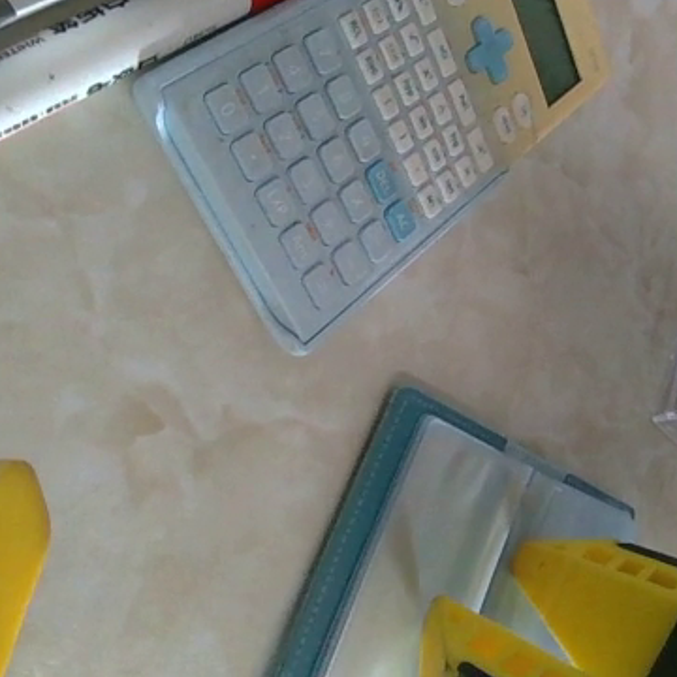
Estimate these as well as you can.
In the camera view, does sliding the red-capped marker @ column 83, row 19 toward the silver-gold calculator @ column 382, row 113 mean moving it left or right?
right
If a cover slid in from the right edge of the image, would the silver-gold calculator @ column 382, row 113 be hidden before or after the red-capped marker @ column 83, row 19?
before
